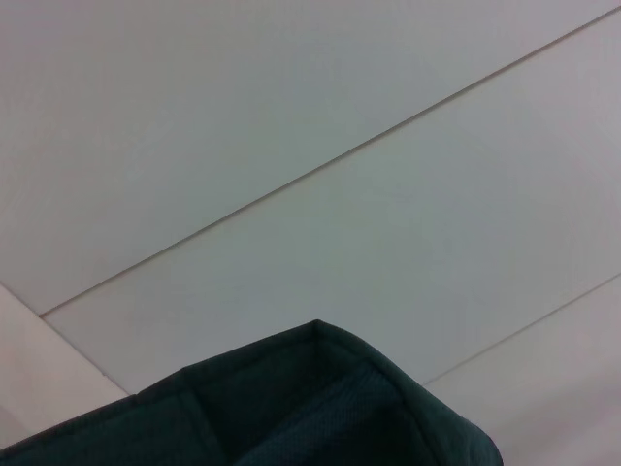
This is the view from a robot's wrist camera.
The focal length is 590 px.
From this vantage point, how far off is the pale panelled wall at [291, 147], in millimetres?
about 420 mm
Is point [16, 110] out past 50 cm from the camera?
no
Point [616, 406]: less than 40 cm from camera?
no
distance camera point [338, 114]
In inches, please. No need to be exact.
about 16 in
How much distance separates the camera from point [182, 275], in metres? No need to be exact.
about 0.46 m
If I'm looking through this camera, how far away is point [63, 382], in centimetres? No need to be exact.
about 41 cm
